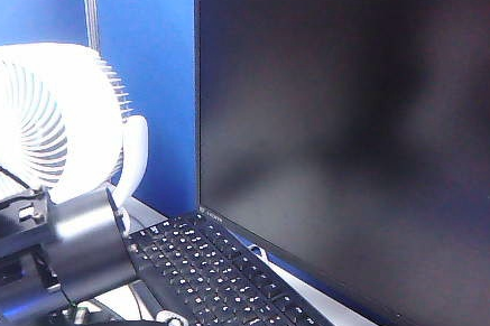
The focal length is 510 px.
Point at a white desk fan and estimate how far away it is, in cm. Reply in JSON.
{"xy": [42, 106], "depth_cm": 57.7}
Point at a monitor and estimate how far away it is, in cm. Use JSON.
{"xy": [370, 67], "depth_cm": 33.8}
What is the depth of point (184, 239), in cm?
68.1
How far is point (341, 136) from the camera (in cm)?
37.5
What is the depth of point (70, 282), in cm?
28.3
